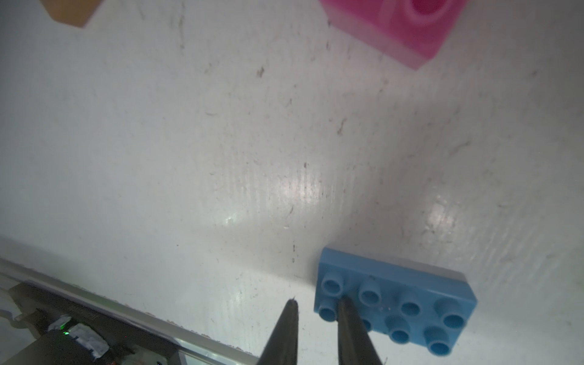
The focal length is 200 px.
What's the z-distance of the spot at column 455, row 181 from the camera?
7.1 cm
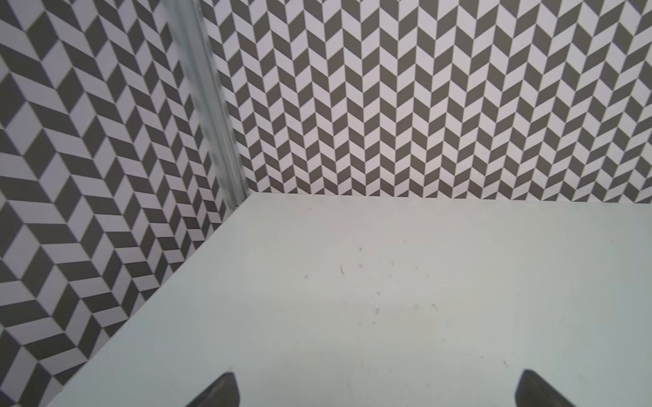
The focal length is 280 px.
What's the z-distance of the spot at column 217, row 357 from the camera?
25.2 cm
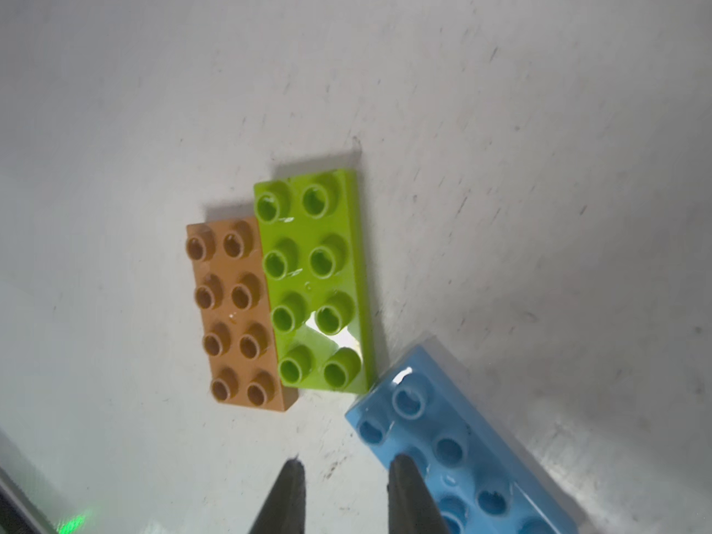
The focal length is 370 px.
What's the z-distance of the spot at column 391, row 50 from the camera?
9.5 cm
